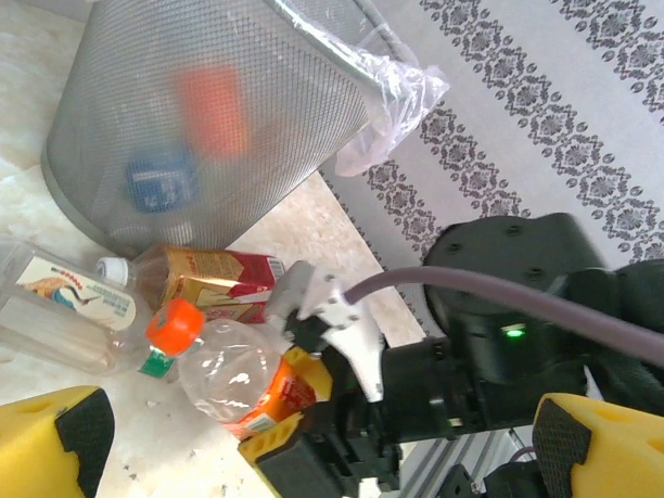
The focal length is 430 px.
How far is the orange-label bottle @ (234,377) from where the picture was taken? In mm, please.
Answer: Approx. 248 mm
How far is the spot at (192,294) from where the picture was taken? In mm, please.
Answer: Approx. 366 mm
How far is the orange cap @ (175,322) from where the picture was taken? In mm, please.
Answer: Approx. 232 mm
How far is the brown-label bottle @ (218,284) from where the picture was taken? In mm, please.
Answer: Approx. 381 mm
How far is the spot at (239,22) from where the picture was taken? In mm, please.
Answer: Approx. 253 mm
